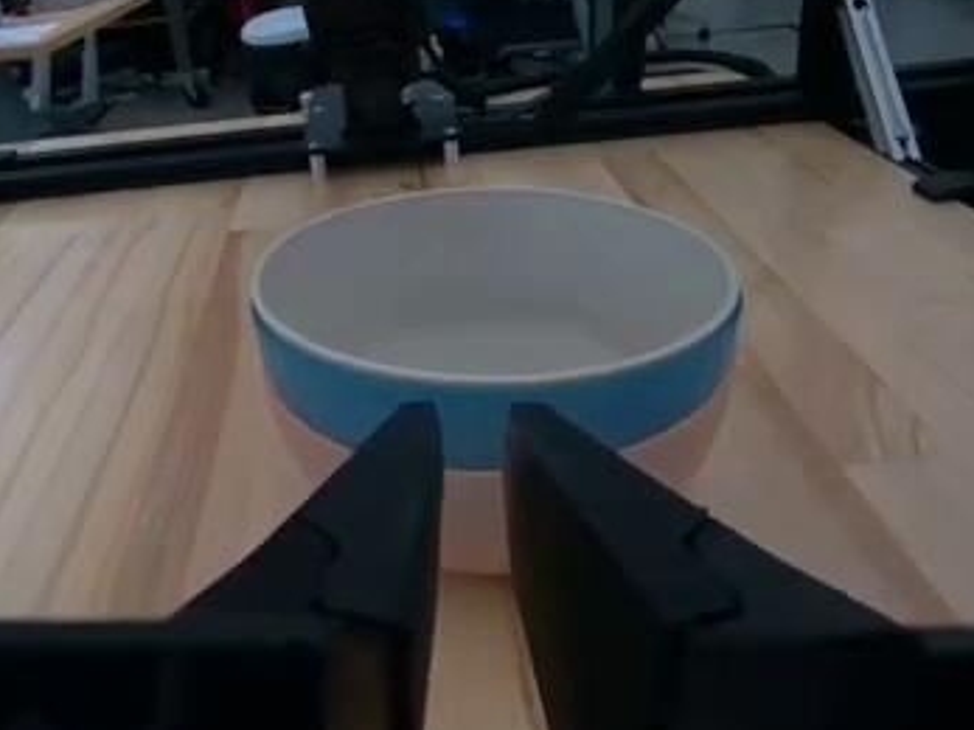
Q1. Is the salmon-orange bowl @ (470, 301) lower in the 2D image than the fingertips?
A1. no

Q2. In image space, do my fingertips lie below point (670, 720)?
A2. no

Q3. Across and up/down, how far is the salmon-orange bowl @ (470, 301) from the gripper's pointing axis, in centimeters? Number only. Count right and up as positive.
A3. (1.7, -8.3)

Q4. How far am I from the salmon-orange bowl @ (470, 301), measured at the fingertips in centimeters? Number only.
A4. 28.9

